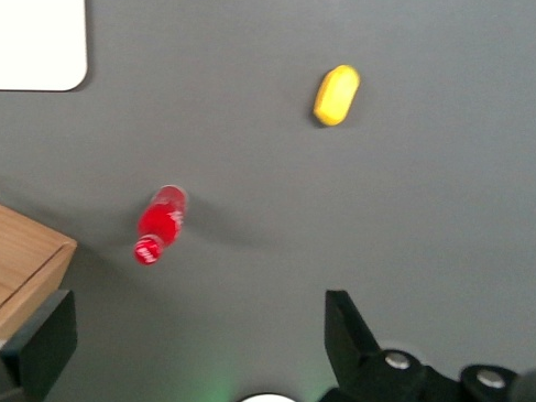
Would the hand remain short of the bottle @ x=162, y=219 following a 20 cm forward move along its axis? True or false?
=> True
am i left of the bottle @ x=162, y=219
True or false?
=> False
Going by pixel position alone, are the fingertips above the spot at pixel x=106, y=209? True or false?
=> False
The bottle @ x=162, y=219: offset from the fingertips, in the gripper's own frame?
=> 6.4 cm to the left, then 7.2 cm down, then 35.1 cm forward
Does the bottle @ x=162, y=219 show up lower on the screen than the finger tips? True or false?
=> False
